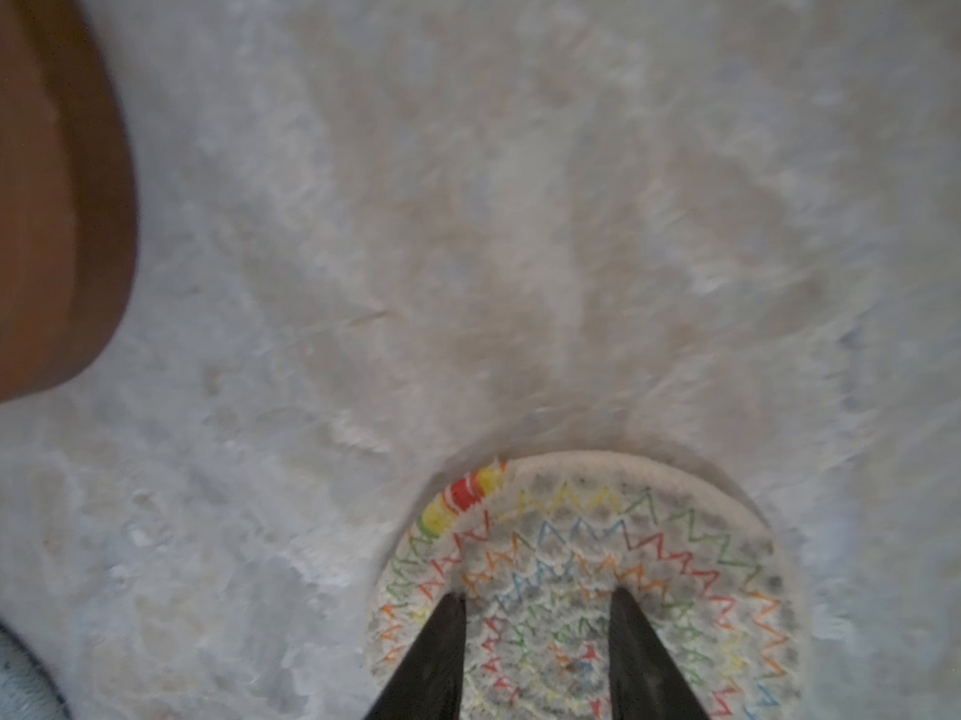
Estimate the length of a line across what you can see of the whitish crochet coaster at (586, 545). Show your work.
Physical size: about 9.7 cm
Edge pixels: (376, 585), (786, 585)
Size in the image = 786 - 376 = 410 px
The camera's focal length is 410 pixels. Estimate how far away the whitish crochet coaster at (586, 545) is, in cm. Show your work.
Depth = focal length * physical size / size in the image = 410 * 9.7 / 410 = 9.7 cm
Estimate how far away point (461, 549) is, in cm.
9.8
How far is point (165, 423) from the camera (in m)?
0.098
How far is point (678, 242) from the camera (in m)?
0.075
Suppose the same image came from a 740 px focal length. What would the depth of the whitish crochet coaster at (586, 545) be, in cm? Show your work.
Depth = focal length * physical size / size in the image = 740 * 9.7 / 410 = 17.5 cm
